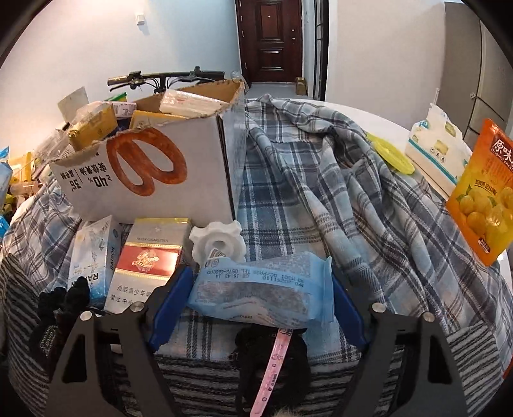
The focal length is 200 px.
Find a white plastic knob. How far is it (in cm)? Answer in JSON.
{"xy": [218, 243], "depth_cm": 13.0}
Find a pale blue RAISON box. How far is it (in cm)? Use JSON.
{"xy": [92, 253], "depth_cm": 12.9}
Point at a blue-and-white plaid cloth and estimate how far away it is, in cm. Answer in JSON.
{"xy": [321, 180], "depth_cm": 18.7}
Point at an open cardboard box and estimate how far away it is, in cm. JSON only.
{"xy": [150, 180], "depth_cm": 12.9}
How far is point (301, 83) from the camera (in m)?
2.71
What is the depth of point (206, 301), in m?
0.09
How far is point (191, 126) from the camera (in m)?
0.10
